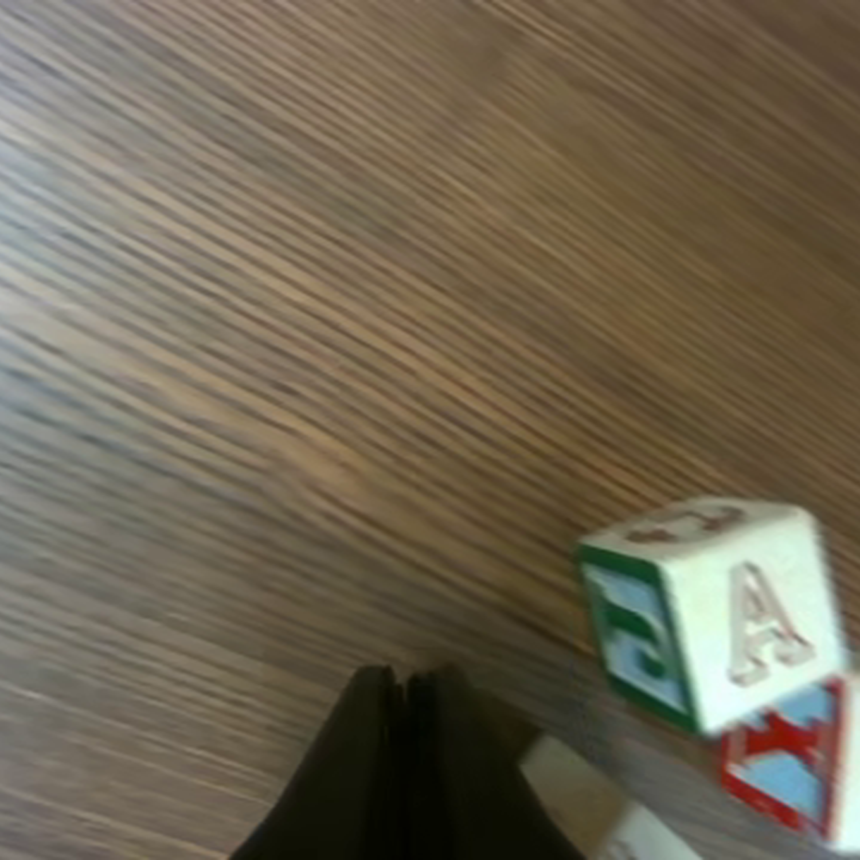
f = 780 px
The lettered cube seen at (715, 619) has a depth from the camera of 0.122 m.
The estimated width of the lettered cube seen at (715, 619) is 0.041 m.
